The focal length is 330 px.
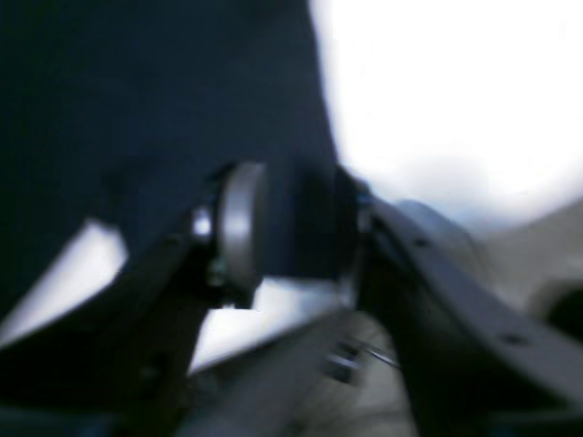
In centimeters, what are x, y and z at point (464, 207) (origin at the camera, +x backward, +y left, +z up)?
(-15.0, -7.8, 0.5)

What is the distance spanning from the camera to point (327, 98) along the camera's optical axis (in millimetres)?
172

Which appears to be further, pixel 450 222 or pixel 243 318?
pixel 243 318

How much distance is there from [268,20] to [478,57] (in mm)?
107

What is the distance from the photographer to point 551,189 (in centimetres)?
13.5

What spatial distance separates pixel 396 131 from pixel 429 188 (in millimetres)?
32

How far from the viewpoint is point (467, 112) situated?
14.5 cm

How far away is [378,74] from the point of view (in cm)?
16.0

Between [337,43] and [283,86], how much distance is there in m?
0.03

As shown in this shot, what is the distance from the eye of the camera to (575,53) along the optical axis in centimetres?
12.6

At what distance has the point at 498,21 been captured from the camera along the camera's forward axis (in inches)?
5.35

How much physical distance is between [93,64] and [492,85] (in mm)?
238

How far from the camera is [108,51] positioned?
0.22 meters

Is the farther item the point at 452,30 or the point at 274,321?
the point at 274,321

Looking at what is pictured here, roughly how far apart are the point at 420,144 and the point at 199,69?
127 mm

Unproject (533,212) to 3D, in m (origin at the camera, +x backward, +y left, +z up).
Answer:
(-0.139, -0.102, 0.002)

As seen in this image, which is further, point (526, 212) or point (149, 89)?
point (149, 89)

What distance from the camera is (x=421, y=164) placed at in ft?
0.51

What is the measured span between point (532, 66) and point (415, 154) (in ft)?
0.18

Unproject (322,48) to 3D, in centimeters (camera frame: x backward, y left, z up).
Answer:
(-17.0, -1.6, 8.7)

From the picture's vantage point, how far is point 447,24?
0.473 feet
